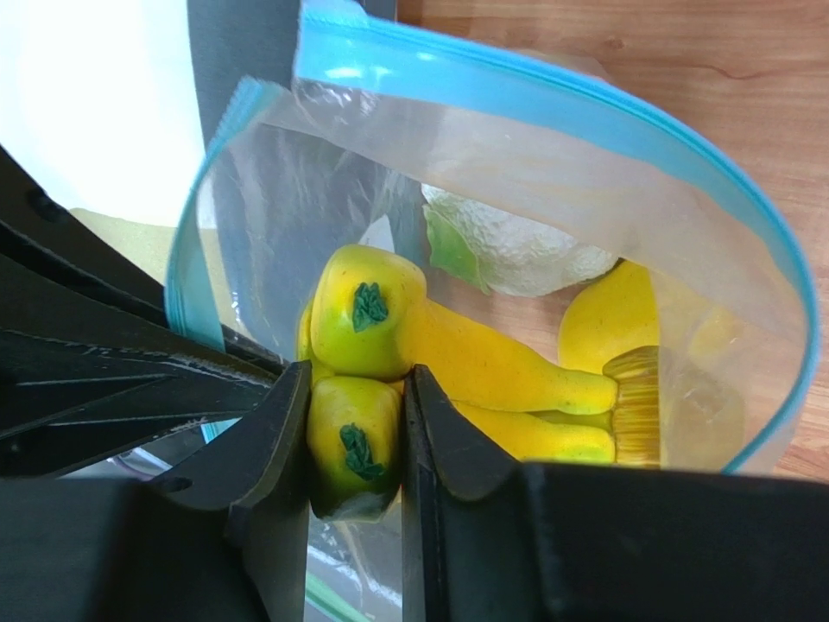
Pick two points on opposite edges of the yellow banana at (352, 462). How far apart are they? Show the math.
Physical span ≈ 2.9 cm
Opposite edges: (352, 519), (354, 378)
Span in the image = √((354 − 352)² + (519 − 378)²) = 141 px
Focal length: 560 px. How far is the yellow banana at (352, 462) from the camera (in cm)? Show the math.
Depth = focal length × physical span / span in the image = 560 × 2.9 / 141 = 11.5 cm
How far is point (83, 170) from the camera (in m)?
0.327
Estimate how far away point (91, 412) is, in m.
0.147
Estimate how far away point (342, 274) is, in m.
0.119
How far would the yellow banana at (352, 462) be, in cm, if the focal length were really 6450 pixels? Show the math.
Depth = focal length × physical span / span in the image = 6450 × 2.9 / 141 = 132.7 cm
